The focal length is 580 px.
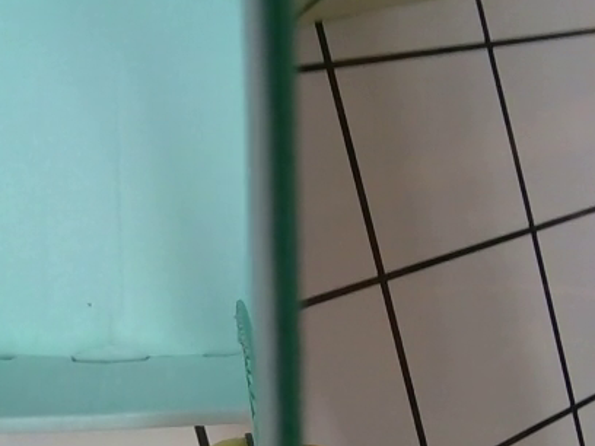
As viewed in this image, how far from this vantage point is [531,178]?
0.32m

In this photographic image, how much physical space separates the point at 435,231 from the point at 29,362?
0.622 ft

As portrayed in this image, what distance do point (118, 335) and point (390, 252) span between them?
132mm

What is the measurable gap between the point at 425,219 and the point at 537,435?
5.12 inches

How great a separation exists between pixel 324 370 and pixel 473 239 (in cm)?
10.5

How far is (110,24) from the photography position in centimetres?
19.4

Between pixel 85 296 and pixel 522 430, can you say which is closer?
pixel 85 296

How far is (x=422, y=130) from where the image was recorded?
28.7 centimetres

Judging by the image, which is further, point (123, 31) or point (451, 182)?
point (451, 182)

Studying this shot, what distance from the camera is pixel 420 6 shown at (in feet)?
0.97

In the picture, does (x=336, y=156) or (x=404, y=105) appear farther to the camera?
(x=404, y=105)

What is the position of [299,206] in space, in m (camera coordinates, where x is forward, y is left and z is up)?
(0.251, -0.001, 0.007)

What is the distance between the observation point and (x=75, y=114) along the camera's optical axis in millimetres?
191

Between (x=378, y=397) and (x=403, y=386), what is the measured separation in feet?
0.05

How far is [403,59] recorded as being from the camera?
0.29m

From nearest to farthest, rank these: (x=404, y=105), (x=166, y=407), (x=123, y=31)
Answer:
(x=166, y=407)
(x=123, y=31)
(x=404, y=105)

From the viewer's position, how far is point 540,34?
0.33 metres

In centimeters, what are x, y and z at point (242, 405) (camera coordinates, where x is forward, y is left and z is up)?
(17.7, 1.7, -5.8)

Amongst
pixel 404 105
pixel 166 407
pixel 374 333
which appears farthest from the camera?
pixel 404 105

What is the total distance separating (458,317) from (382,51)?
133 mm

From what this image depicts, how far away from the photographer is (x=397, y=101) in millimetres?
283

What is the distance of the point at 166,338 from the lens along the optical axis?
0.20 meters

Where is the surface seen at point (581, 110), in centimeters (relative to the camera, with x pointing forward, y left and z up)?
(34.1, -16.1, 6.4)
